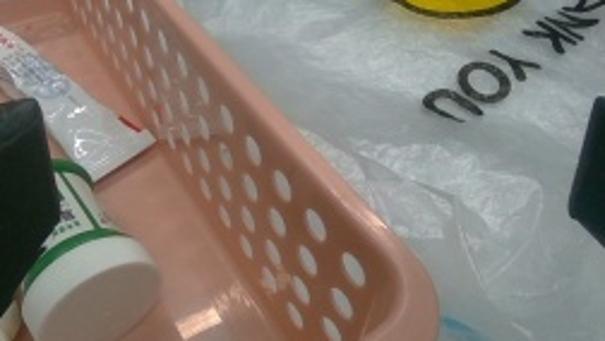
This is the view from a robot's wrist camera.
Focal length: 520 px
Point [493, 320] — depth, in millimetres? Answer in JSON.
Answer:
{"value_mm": 195}
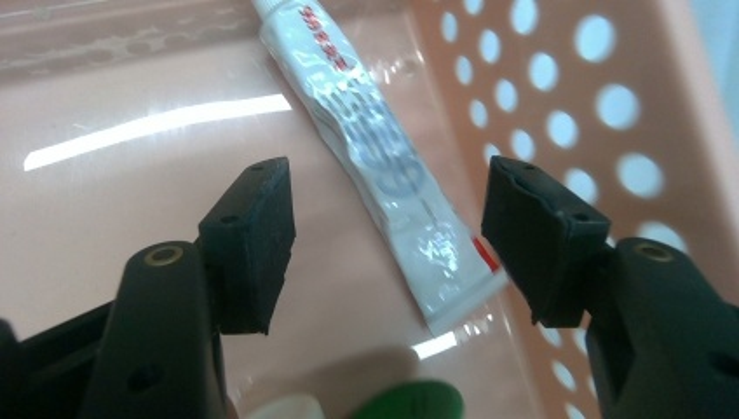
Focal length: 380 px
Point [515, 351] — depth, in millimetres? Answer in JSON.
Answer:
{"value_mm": 142}
